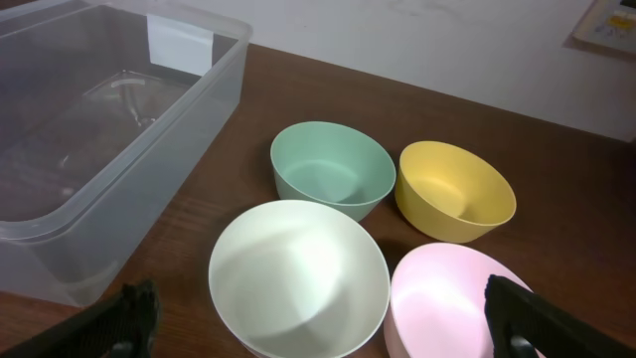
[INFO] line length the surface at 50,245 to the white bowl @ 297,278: 16.1 cm
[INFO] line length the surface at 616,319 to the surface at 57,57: 59.5 cm
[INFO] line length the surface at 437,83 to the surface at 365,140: 32.2 cm
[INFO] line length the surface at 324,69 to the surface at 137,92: 30.4 cm
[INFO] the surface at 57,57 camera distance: 32.4 cm
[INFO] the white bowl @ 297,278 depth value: 25.7 cm
